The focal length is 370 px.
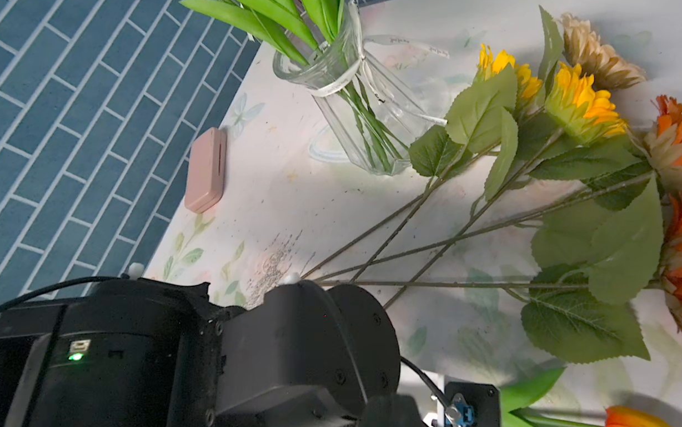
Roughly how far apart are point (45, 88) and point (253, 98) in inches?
12.65

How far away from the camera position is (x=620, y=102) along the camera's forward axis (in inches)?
13.35

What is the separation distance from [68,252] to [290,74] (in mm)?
583

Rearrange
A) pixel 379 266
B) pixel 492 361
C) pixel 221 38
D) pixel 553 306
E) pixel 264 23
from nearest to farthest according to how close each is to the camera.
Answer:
pixel 553 306
pixel 492 361
pixel 264 23
pixel 379 266
pixel 221 38

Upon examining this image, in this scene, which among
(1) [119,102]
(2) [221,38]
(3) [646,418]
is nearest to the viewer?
(3) [646,418]

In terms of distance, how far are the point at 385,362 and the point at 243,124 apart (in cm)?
65.4

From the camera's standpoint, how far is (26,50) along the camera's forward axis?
2.064 ft

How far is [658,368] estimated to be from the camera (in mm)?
252

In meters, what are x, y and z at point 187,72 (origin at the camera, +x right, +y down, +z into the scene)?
(-0.310, -0.272, 0.804)

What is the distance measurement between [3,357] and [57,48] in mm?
669

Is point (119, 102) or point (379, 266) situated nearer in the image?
point (379, 266)

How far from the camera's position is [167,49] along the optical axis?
2.520 feet

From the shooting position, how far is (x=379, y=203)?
1.545ft

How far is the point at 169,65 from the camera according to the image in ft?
2.544

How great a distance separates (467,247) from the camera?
378 mm

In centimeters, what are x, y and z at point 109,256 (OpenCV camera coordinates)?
(-43.0, 7.4, 76.2)

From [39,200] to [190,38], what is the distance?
1.262 ft

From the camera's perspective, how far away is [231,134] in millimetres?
760

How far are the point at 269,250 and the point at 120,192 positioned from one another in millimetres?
378

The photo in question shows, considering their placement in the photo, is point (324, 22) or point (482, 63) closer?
point (324, 22)

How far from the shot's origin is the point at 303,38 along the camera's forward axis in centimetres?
36.2

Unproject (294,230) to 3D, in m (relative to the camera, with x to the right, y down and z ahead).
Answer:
(-0.063, 0.022, 0.544)

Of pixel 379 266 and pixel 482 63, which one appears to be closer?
pixel 482 63
